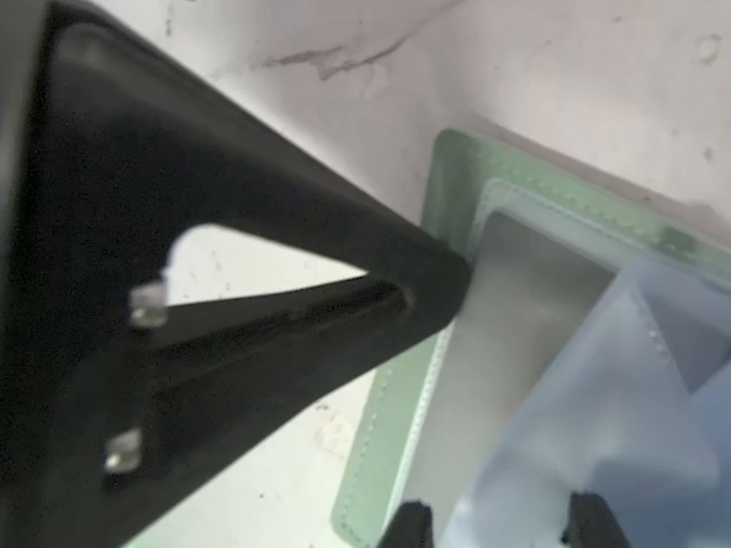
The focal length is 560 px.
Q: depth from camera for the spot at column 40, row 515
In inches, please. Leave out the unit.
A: 3.2
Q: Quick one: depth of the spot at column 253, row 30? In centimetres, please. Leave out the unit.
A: 16.2
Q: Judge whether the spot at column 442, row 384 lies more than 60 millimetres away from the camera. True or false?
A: True
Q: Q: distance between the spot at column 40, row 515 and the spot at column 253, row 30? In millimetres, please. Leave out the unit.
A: 122
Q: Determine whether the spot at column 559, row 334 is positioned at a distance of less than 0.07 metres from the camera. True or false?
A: False
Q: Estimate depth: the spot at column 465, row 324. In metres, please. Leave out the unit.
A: 0.125
